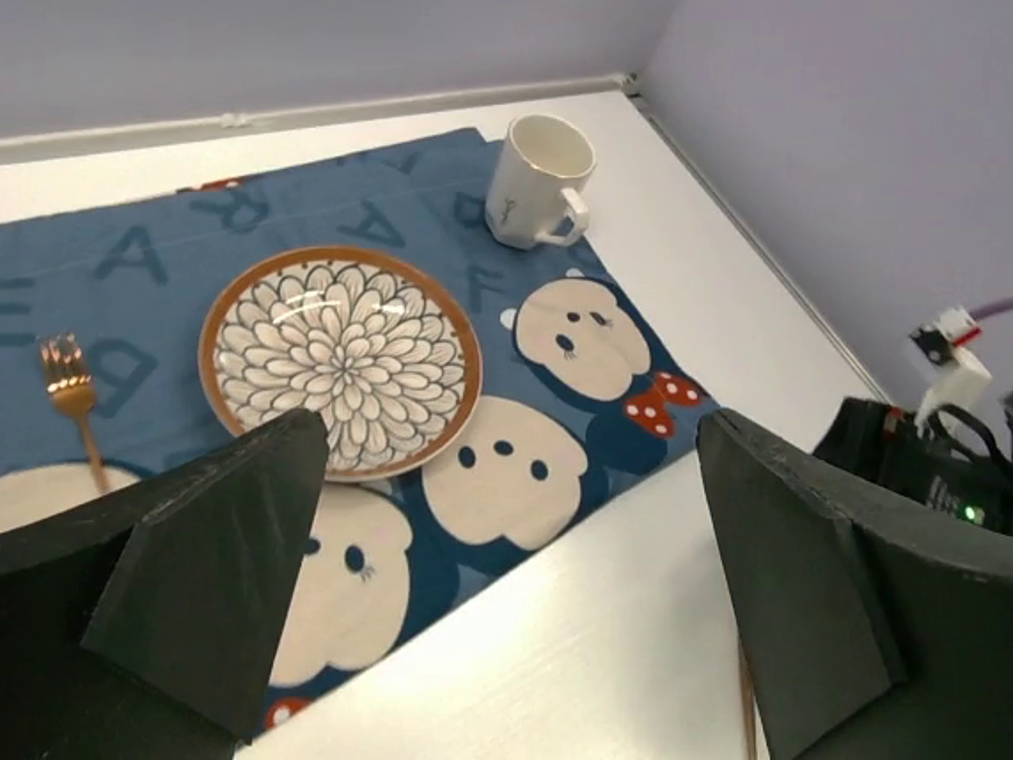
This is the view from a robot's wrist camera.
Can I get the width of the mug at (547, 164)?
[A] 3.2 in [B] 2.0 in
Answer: [A]
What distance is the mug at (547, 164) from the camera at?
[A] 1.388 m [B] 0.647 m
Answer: [B]
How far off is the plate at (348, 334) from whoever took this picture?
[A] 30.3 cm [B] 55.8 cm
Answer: [B]
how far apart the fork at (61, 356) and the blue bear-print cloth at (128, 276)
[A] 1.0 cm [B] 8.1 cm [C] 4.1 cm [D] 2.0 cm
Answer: [B]
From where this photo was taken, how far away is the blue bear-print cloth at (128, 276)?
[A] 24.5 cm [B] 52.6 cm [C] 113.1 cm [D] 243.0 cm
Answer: [B]
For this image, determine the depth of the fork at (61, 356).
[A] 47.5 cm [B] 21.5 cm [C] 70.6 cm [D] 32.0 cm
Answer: [A]
